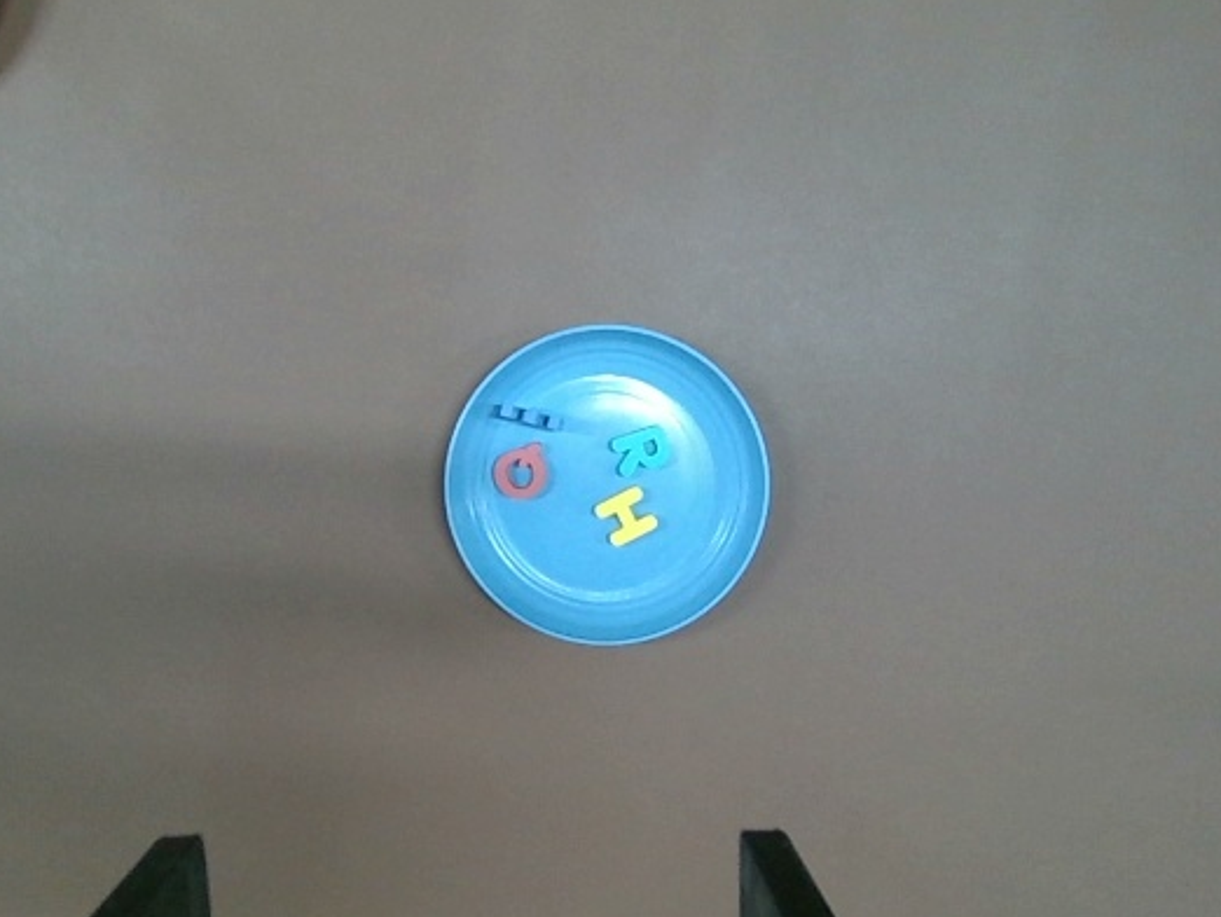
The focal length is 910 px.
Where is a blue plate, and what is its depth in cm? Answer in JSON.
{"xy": [606, 478], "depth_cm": 56.8}
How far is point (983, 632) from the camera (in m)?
0.574
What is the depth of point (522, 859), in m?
0.624
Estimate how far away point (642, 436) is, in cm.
56.1
